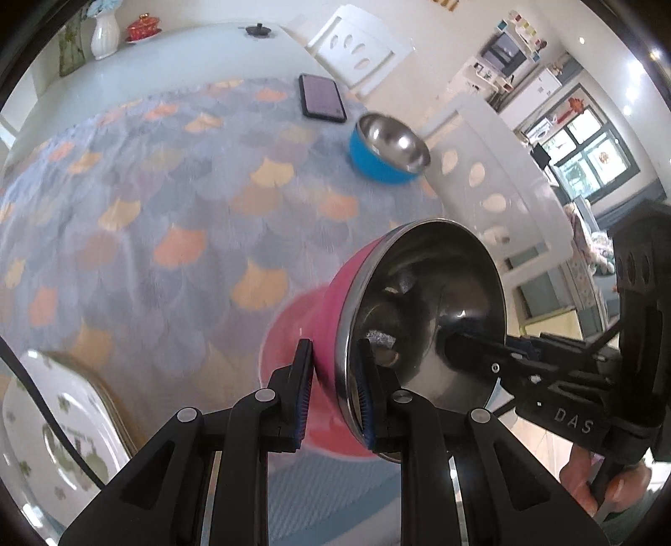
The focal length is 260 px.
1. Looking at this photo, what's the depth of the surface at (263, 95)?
34.8cm
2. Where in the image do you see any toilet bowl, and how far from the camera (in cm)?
Not found
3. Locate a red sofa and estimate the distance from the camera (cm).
No red sofa visible
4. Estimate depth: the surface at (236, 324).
22.3cm
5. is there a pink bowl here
Yes
